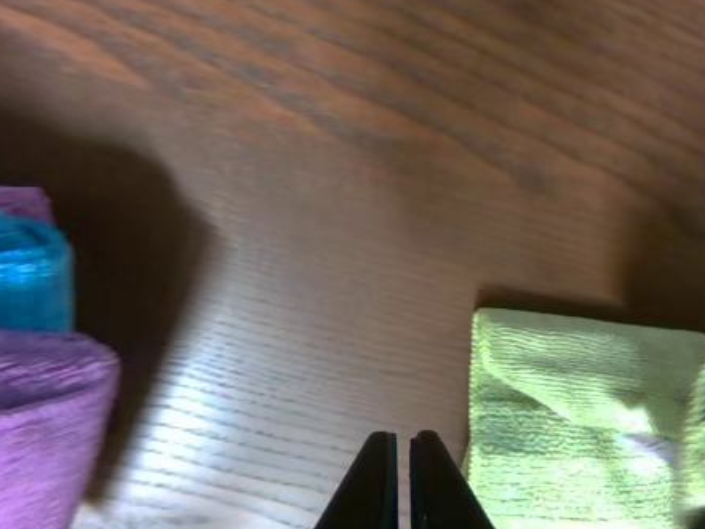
Input: farther from camera: the spot at pixel (39, 16) than the spot at pixel (39, 339)?
Options: Yes | No
Output: Yes
Input: Tell me how far it is between the spot at pixel (248, 128) and the spot at pixel (269, 464).
Options: 87 millimetres | 262 millimetres | 151 millimetres | 50 millimetres
Output: 151 millimetres
Input: What's the distance to the spot at pixel (323, 26) from the camera position?
Options: 220 millimetres | 117 millimetres
Output: 220 millimetres
Input: Work out how far the spot at pixel (405, 381) is from the camera's viewpoint.
Options: 129 millimetres | 241 millimetres
Output: 241 millimetres
Input: How far away does the spot at pixel (248, 128) sit from the point where this was shot?
Options: 393 millimetres | 223 millimetres
Output: 223 millimetres
Input: is the camera less than 400 millimetres away from the spot at pixel (216, 75)
Options: No | Yes
Output: Yes
